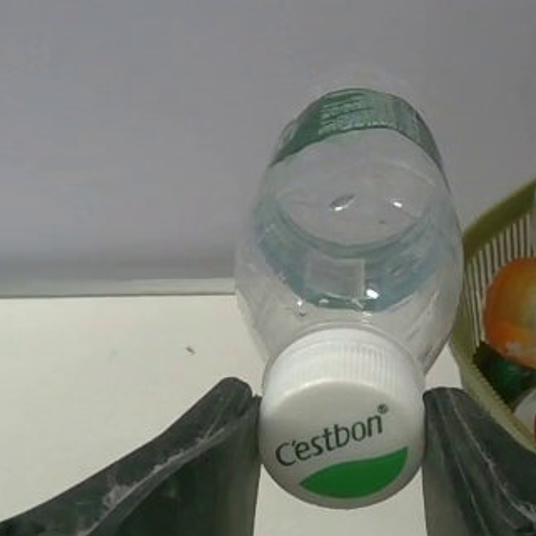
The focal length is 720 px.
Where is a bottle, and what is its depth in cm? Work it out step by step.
Location: (351, 241)
Edges: (237, 298), (456, 298)
Span in the image = 456 - 237 = 219 px
True span ≈ 5.2 cm
Depth = focal length * true span / span in the image = 720 * 5.2 / 219 = 17.1 cm
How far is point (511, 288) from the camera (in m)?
0.42
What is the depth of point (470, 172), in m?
0.67
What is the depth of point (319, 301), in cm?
15.3
